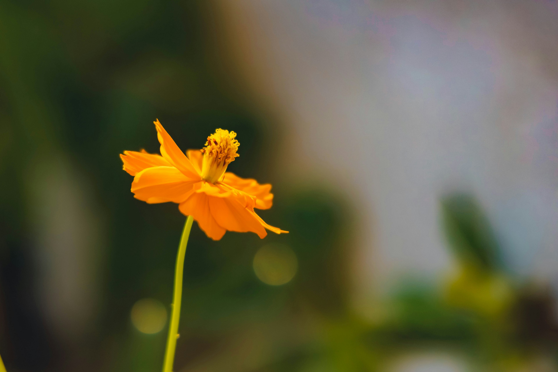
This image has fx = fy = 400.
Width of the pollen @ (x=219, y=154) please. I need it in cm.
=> Looks like 1.1 cm.
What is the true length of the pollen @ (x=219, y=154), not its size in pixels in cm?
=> 1.7 cm or so.
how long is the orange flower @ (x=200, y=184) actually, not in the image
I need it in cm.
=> It's 5.0 cm long.
